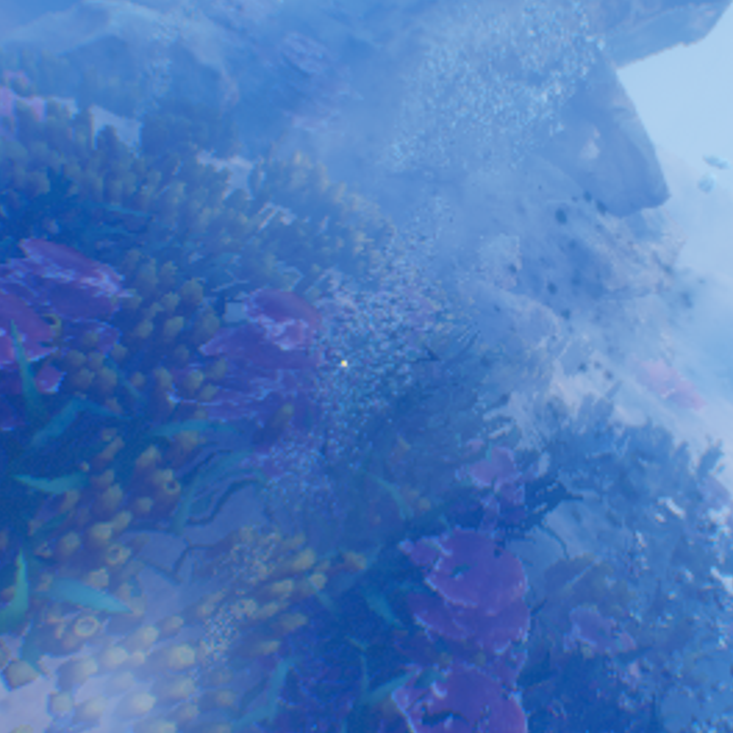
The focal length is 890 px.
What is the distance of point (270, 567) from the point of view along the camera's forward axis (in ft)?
22.2

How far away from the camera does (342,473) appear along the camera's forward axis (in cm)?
814

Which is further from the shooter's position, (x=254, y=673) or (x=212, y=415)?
(x=212, y=415)

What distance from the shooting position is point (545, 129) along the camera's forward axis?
54.5 ft

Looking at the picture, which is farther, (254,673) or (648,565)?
(648,565)

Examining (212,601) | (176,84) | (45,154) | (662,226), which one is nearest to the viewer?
(212,601)

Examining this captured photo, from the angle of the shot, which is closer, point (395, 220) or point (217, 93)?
point (217, 93)

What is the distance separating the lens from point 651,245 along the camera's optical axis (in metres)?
16.7

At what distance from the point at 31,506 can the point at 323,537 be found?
2316 mm

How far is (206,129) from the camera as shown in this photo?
42.2ft

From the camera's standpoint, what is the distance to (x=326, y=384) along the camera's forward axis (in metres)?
8.75

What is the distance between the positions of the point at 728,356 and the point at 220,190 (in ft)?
60.3

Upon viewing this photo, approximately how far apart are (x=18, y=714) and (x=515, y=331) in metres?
9.73

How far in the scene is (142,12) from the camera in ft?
45.9

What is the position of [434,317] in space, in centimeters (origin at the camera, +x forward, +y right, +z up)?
(1090, 89, 63)

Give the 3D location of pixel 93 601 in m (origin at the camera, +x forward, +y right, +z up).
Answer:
(6.06, -1.58, -1.38)

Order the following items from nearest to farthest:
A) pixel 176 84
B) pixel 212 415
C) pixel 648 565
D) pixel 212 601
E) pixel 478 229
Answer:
pixel 212 601 < pixel 212 415 < pixel 648 565 < pixel 176 84 < pixel 478 229

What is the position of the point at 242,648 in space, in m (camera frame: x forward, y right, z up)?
(6.89, -0.79, -1.96)

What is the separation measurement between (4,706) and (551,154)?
43.6 feet

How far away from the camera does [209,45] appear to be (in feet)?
47.8

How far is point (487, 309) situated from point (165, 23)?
6.72 meters

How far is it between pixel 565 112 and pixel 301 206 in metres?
6.35

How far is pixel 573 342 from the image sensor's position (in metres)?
16.7
